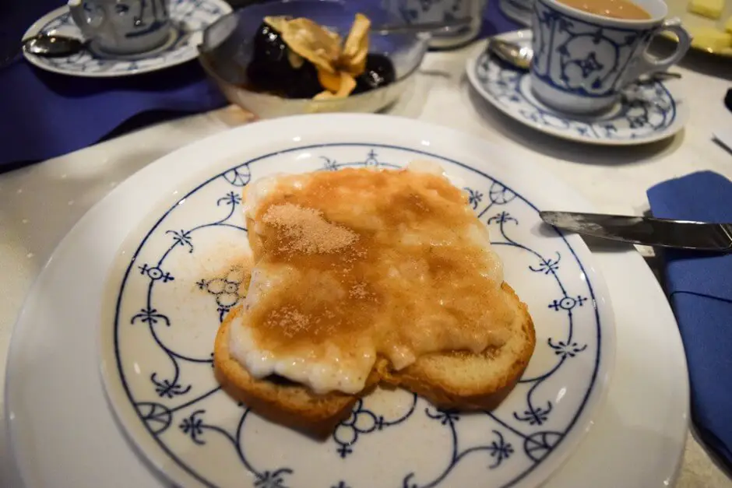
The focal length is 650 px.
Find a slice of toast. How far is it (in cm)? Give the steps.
Pixel: (417, 378)
Edges: (230, 394), (526, 364)
Apparent size = √((526 − 230)² + (394 − 364)²) = 298 px
True size ≈ 12.1 cm
Depth = focal length × true size ÷ apparent size = 650 × 12.1 ÷ 298 = 26.4 cm
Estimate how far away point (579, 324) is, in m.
0.284
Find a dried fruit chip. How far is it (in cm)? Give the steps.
Pixel: (309, 40)
Edges: (265, 17), (338, 58)
Apparent size = √((338 − 265)² + (58 − 17)²) = 84 px
True size ≈ 5.2 cm
Depth = focal length × true size ÷ apparent size = 650 × 5.2 ÷ 84 = 40.2 cm
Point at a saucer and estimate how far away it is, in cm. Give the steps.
Pixel: (603, 128)
Edges: (469, 79), (682, 126)
Apparent size = √((682 − 469)² + (126 − 79)²) = 218 px
True size ≈ 14.1 cm
Depth = focal length × true size ÷ apparent size = 650 × 14.1 ÷ 218 = 42.0 cm
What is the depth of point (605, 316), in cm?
28.1
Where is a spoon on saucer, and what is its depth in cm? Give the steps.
Pixel: (526, 55)
Edges: (487, 49), (679, 77)
Apparent size = √((679 − 487)² + (77 − 49)²) = 194 px
True size ≈ 13.7 cm
Depth = focal length × true size ÷ apparent size = 650 × 13.7 ÷ 194 = 45.9 cm
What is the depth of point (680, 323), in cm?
29.1
